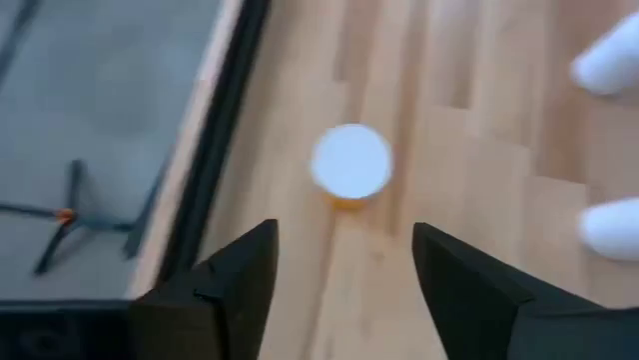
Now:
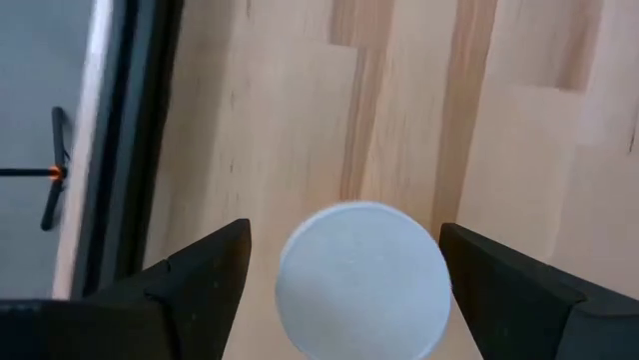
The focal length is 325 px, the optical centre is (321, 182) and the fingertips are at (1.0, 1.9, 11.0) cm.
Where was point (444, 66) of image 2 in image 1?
[396, 97]
